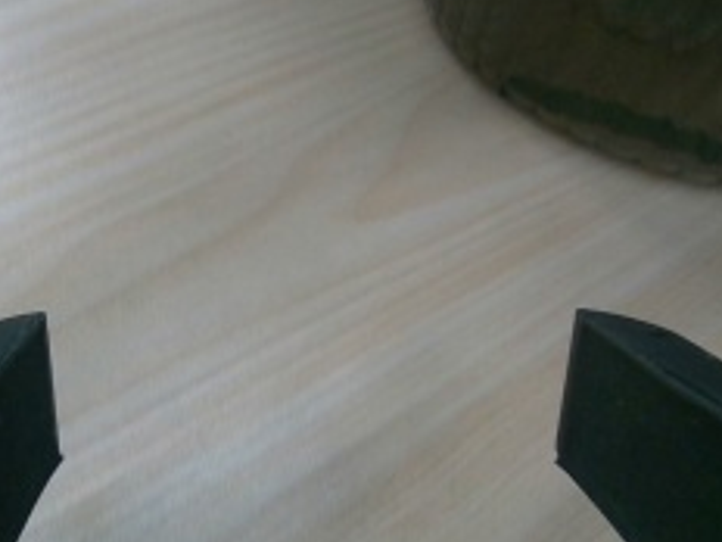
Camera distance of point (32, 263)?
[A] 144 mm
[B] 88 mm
A

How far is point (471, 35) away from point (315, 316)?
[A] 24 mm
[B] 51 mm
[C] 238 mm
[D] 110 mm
D

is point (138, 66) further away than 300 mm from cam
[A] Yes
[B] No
B

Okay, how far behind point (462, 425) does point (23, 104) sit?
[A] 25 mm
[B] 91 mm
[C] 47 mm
A

